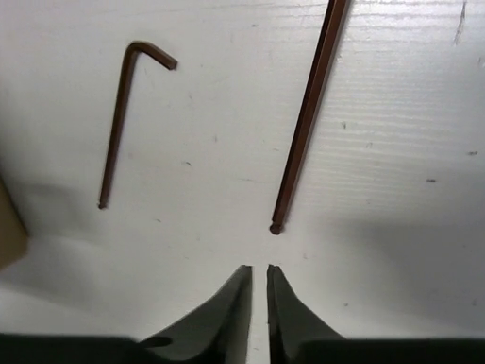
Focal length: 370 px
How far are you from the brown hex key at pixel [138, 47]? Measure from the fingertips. 16.5 cm
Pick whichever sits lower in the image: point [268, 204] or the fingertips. the fingertips
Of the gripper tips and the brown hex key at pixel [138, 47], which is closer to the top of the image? the brown hex key at pixel [138, 47]
